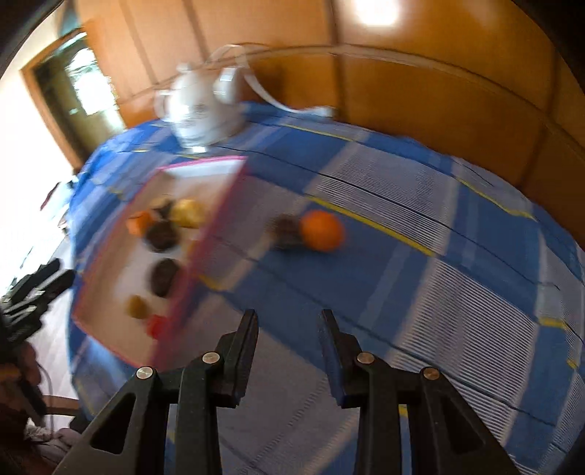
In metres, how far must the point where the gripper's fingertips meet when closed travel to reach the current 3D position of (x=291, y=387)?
0.08

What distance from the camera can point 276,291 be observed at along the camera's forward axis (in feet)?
0.72

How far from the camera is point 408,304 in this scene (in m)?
0.19

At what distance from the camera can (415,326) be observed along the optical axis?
176 millimetres

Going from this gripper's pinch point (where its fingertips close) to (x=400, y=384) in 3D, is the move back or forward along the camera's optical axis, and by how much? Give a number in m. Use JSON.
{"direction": "back", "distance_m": 0.064}

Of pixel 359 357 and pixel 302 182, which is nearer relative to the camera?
pixel 359 357

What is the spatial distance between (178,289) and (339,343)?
0.17 metres

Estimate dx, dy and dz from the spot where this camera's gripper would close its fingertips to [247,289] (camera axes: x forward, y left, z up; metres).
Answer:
(0.095, 0.042, 0.002)

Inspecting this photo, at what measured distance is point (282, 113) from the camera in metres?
0.45

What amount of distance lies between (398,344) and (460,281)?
0.10 m

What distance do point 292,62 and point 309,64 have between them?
40 millimetres

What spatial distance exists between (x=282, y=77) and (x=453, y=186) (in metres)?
0.41

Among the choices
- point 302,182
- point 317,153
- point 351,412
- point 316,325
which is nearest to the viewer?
point 351,412

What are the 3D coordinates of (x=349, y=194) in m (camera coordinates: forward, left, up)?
(0.273, -0.078, 0.077)

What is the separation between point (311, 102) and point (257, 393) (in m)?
0.52

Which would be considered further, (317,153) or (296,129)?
(296,129)

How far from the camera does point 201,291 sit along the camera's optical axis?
228 mm

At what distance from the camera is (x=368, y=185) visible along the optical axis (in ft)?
0.91

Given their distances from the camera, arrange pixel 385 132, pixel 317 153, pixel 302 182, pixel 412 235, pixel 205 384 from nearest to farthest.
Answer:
pixel 205 384 < pixel 412 235 < pixel 302 182 < pixel 317 153 < pixel 385 132

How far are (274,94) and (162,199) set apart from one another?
366 mm

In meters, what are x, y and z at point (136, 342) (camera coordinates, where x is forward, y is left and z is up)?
(0.201, 0.174, -0.100)

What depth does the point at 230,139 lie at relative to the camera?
411 millimetres

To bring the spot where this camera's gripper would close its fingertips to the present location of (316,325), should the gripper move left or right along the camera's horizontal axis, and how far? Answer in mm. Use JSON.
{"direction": "right", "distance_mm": 24}

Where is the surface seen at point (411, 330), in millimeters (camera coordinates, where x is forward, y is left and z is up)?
(175, -113, -69)

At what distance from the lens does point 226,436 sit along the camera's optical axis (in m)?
0.14

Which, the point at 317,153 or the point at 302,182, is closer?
the point at 302,182

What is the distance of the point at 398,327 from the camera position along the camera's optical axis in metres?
0.18
